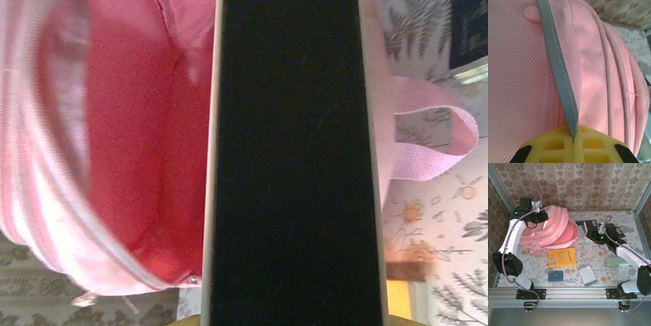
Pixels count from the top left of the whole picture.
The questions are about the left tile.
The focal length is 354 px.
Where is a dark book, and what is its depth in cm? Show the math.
Location: (293, 207)
Opposite edges: (209, 198), (378, 198)
Size in pixels = 378 - 209 = 169 px
True size ≈ 3.8 cm
Distance = focal length * true size / size in pixels = 354 * 3.8 / 169 = 8.0 cm
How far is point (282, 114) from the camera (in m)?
0.083
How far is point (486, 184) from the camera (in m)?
0.240
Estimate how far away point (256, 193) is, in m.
0.078
